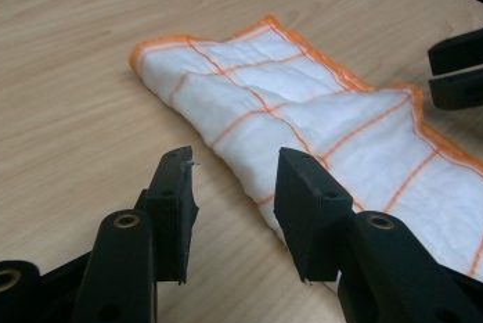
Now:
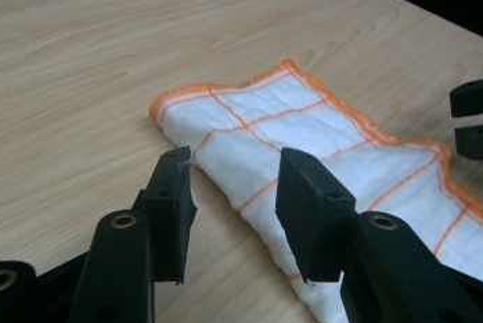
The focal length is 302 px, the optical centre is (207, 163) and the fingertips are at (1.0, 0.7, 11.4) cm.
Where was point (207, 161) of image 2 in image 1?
[182, 102]
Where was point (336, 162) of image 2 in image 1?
[311, 105]
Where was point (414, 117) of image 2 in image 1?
[396, 71]
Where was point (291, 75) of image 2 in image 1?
[272, 31]
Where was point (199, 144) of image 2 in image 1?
[175, 87]
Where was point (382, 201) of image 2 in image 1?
[352, 137]
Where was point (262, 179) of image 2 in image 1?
[233, 115]
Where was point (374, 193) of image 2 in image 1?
[345, 131]
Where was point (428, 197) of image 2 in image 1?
[400, 138]
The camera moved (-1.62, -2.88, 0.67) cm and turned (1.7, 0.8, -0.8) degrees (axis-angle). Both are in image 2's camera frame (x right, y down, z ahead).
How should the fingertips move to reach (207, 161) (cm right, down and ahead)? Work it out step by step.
In image 1: (182, 102)
Lens distortion: small
With the camera's turn undone = (182, 102) rotated by (-1.7, -0.8, 0.8) degrees = (179, 111)
Disparity in y = 111 - 161 = -50 px
Pixels from centre = 111 - 163 = -52 px
Depth = (focal length · move down - pixels from centre · move ahead) / disparity = (302 · (-2.88) - (-52) · 0.67) / (-50) = (-869.76 - (-34.84)) / (-50) = -834.92 / (-50) = 16.7 cm
Right of the camera = (x - centre x) · depth / focal length = (207 - 207) · 16.7 / 302 = 0.0 cm
Down from the camera = (y - centre y) · depth / focal length = (161 - 163) · 16.7 / 302 = -0.1 cm
Offset = (right, down, depth) - fingertips = (0.0, -0.1, 16.7) - (1.0, 0.7, 11.4) = (-1.0, -0.8, 5.3) cm
Would closing now pinch that exact spot? no
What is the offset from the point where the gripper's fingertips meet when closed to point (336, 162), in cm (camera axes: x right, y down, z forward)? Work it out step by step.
In image 1: (311, 105)
Lens distortion: small
With the camera's turn undone = (311, 105) rotated by (-1.7, -0.8, 0.8) degrees = (307, 116)
Disparity in y = 116 - 162 = -46 px
Pixels from centre = 116 - 163 = -47 px
Depth = (focal length · move down - pixels from centre · move ahead) / disparity = (302 · (-2.88) - (-47) · 0.67) / (-46) = (-869.76 - (-31.49)) / (-46) = -838.27 / (-46) = 18.2 cm
Right of the camera = (x - centre x) · depth / focal length = (336 - 207) · 18.2 / 302 = 7.8 cm
Down from the camera = (y - centre y) · depth / focal length = (162 - 163) · 18.2 / 302 = -0.1 cm
Offset = (right, down, depth) - fingertips = (7.8, -0.1, 18.2) - (1.0, 0.7, 11.4) = (6.8, -0.8, 6.8) cm
Would closing now pinch that exact spot? no
